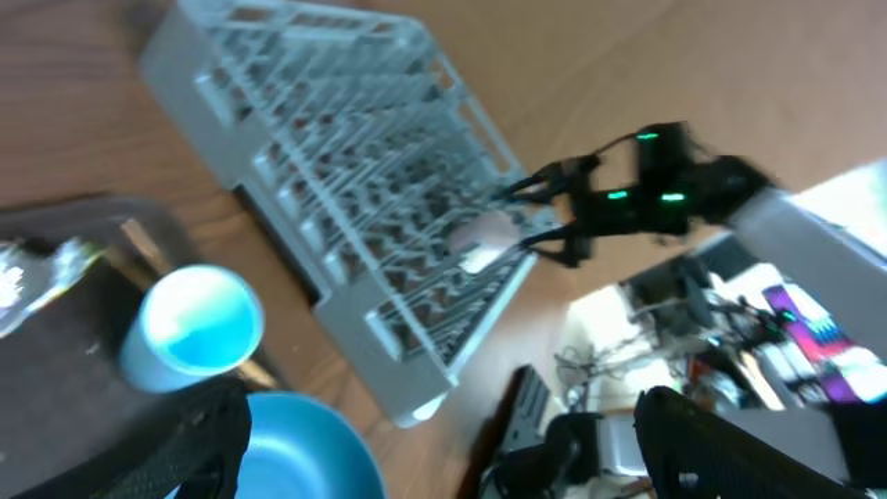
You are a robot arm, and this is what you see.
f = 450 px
Q: Which way must you shift to be aligned with the light-blue cup: left or right?
A: left
Q: Approach-axis distance from fingertips to the light-blue cup, please. Answer in metres.
A: 0.214 m
